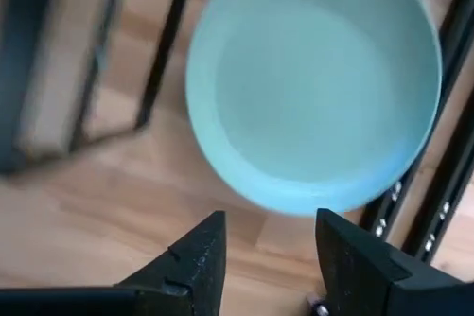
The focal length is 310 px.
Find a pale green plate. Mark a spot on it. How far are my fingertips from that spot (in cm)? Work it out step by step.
Where the fingertips would meet: pixel (273, 223), depth ≈ 10.9 cm
Pale green plate: pixel (312, 79), depth ≈ 25.7 cm
Ahead = object depth − fingertip depth = 25.7 − 10.9 = 14.8 cm
Right of the fingertips ≈ 4.7 cm
Down from the fingertips ≈ -9.5 cm
Distance = √(ahead² + right² + down²) = √(14.8² + 4.7² + (-9.5)²) = 18.2 cm
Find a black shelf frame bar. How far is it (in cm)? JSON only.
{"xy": [472, 15], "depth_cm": 25.3}
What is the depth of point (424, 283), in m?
0.059
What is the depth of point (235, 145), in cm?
25.0
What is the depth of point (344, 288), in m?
0.082
